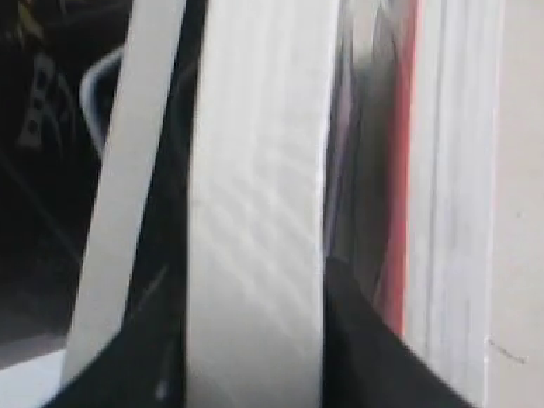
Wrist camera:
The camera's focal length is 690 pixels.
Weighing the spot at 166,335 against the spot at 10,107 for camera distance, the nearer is the spot at 166,335.
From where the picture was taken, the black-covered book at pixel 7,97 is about 17.6 centimetres away.
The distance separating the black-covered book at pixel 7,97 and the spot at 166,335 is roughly 11.1 centimetres.
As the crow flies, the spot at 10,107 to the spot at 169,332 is 11.3 centimetres.
